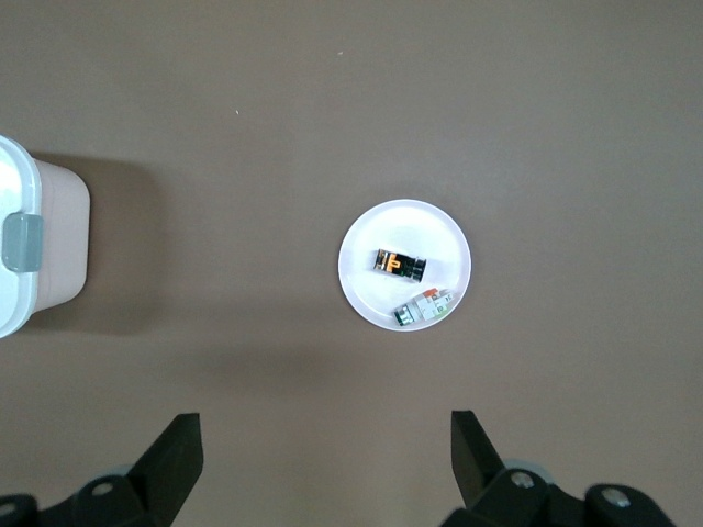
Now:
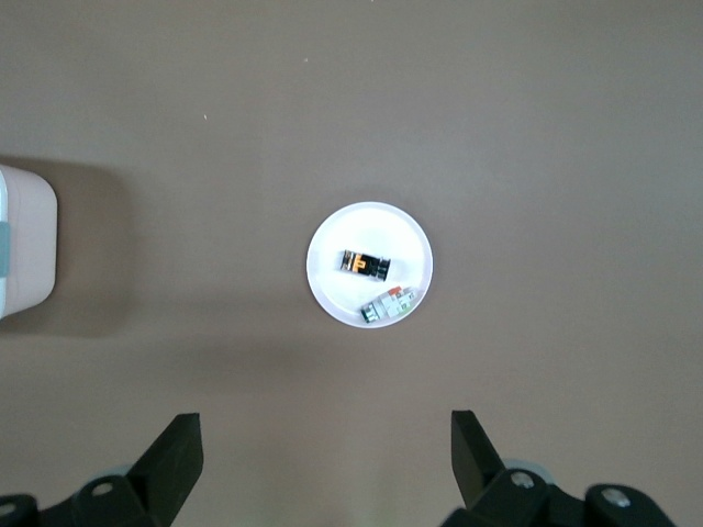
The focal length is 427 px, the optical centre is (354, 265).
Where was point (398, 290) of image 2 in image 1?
[434, 292]
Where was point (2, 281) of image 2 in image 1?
[34, 276]
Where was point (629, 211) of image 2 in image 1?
[686, 210]
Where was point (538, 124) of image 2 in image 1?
[585, 118]
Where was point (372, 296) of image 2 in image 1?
[407, 298]
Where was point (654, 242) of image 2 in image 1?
out of view
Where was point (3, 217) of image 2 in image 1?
[37, 212]
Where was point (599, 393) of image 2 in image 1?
[651, 407]
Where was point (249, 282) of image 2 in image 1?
[279, 282]
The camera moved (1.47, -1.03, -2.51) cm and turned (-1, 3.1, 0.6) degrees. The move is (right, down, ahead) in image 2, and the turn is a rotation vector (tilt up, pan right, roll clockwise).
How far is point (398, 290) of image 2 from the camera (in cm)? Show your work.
In image 1: (434, 292)
Lens distortion: small
With the camera's turn undone = (434, 292) rotated by (1, -3.1, -0.6) degrees = (410, 284)
Disparity in x = 410 - 398 = 12 px
Pixels from centre = 410 - 354 = 56 px
Depth = (focal length * move right - pixels from centre * move ahead) / disparity = (427 * 1.47 - 56 * (-2.51)) / 12 = (627.69 - (-140.56)) / 12 = 768.25 / 12 = 64.0 cm
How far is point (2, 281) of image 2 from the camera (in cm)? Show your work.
In image 1: (34, 276)
Lens distortion: small
With the camera's turn undone = (34, 276) rotated by (1, -3.1, -0.6) degrees = (-3, 272)
Disparity in y = 272 - 281 = -9 px, too small to triangulate
Depth: about 48.6 cm
